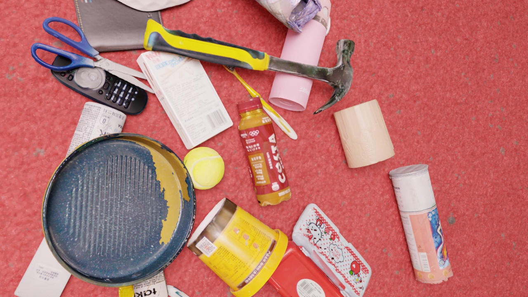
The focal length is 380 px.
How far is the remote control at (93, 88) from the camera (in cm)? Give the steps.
Opposite edges: (52, 61), (144, 108)
True span parallel to the image plane ~ 15.2 cm
Span in the image = sqrt((144 - 52)**2 + (108 - 61)**2) = 103 px
Distance from the camera = focal length * true span / span in the image = 380 * 15.2 / 103 = 56.1 cm
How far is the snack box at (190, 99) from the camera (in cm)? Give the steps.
Opposite edges: (149, 50), (202, 142)
True span parallel to the image plane ~ 16.5 cm
Span in the image = sqrt((202 - 149)**2 + (142 - 50)**2) = 106 px
Distance from the camera = focal length * true span / span in the image = 380 * 16.5 / 106 = 59.2 cm
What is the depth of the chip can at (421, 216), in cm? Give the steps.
Opposite edges: (407, 165), (434, 283)
True span parallel to the image plane ~ 23.0 cm
Span in the image = sqrt((434 - 407)**2 + (283 - 165)**2) = 121 px
Distance from the camera = focal length * true span / span in the image = 380 * 23.0 / 121 = 72.2 cm
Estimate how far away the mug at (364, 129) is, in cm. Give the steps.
Opposite edges: (354, 105), (373, 164)
True span parallel to the image plane ~ 11.3 cm
Span in the image = sqrt((373 - 354)**2 + (164 - 105)**2) = 62 px
Distance from the camera = focal length * true span / span in the image = 380 * 11.3 / 62 = 69.3 cm
